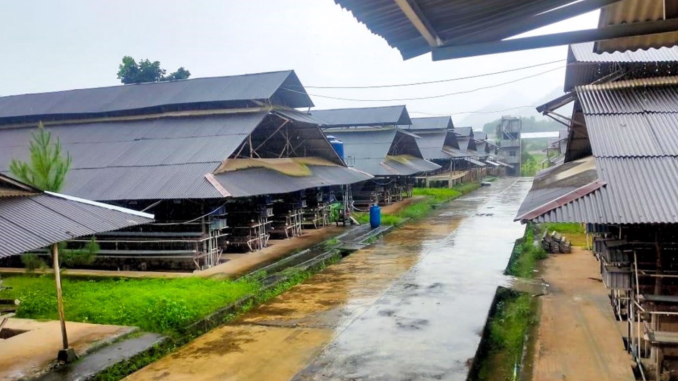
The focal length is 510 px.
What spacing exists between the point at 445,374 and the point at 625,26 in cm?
503

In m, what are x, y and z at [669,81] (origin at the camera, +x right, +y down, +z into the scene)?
(5.82, -1.92, 8.92)

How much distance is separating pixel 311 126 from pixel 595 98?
12.3 metres

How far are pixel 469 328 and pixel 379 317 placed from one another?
5.67 ft

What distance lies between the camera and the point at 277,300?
11.2 metres

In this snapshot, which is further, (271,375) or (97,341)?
(97,341)

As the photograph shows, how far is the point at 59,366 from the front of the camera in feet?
25.3

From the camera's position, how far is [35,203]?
28.4ft

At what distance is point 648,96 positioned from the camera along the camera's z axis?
8756mm

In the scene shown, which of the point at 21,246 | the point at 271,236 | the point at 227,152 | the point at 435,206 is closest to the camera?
the point at 21,246

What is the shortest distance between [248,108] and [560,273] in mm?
11086

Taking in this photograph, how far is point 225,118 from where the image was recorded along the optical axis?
17590 millimetres

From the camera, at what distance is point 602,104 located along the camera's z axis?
340 inches

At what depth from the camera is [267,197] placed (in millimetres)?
17542

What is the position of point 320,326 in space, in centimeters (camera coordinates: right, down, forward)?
(-34, 249, 930)

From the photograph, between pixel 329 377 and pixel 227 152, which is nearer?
pixel 329 377

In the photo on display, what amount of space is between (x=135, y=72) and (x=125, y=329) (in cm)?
2590

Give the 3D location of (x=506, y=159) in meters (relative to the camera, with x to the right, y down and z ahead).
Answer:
(21.65, -4.05, 65.46)

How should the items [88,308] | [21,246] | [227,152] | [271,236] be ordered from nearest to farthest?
[21,246], [88,308], [227,152], [271,236]

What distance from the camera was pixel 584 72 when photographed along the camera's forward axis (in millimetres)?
10001

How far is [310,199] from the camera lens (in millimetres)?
22458

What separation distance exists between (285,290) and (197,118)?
8.67 meters
